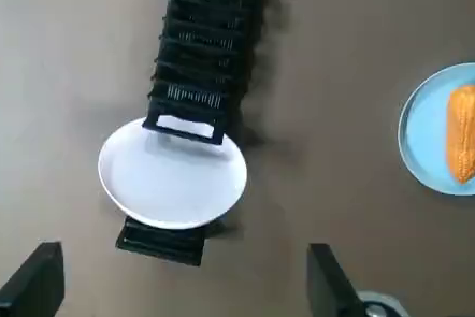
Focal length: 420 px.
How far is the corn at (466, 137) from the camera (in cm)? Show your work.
Real span ≈ 13.0 cm
Opposite edges: (465, 182), (468, 85)
Span in pixels = √((468 − 465)² + (182 − 85)²) = 97 px
Depth = focal length × real span ÷ span in pixels = 420 × 13.0 ÷ 97 = 56.3 cm
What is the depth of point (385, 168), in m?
0.596
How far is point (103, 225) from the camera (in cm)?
64.1
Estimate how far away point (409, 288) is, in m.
0.623
